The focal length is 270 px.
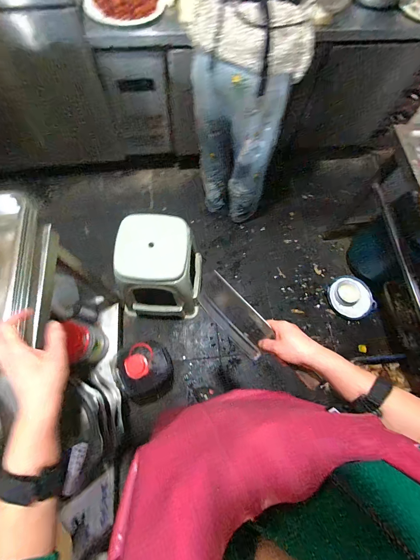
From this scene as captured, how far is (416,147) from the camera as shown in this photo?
0.909m

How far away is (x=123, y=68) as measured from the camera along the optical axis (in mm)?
1220

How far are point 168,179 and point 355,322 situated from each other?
1.387 m

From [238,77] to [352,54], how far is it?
33.32 inches

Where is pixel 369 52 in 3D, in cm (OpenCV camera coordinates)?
(72.8, -103.9, 124.7)

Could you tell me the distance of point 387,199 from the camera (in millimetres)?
1101

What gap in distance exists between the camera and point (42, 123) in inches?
54.75

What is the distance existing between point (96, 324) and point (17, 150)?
98.0 cm

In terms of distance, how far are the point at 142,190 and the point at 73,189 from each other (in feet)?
1.281

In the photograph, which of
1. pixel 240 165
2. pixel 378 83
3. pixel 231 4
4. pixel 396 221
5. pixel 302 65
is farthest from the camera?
pixel 378 83

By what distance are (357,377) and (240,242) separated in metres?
1.295

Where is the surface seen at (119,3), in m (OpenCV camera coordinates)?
(-0.343, -1.050, 1.040)

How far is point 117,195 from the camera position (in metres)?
1.692

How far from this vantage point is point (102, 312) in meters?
1.326

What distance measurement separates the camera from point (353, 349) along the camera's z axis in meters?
1.457

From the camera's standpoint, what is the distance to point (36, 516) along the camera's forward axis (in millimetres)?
316

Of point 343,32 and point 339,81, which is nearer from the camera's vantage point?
point 343,32

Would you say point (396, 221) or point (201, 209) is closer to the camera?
point (396, 221)

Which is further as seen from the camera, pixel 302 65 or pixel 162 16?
pixel 162 16

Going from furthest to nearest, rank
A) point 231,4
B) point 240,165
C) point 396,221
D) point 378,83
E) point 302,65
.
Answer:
1. point 378,83
2. point 240,165
3. point 396,221
4. point 302,65
5. point 231,4

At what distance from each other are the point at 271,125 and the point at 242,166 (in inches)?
9.27

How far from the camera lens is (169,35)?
1126 millimetres

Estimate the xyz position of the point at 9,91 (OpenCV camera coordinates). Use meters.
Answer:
(-0.924, -0.870, 1.262)
